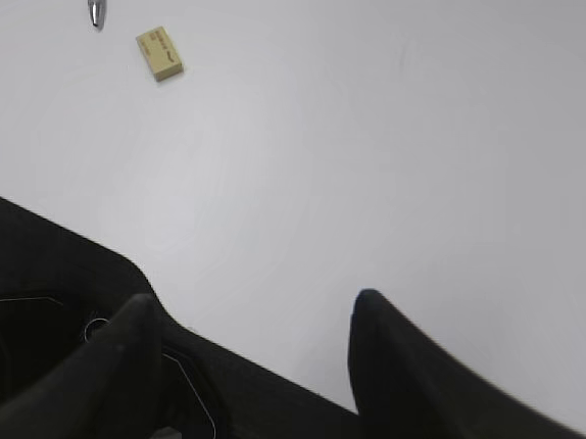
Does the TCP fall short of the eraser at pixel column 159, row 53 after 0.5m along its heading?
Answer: no
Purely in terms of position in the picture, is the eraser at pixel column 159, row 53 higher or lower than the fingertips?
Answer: higher
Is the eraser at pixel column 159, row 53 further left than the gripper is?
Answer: yes
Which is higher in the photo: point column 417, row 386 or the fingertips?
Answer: the fingertips
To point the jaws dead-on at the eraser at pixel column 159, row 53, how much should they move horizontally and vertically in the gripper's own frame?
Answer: left 0.062m, up 0.038m
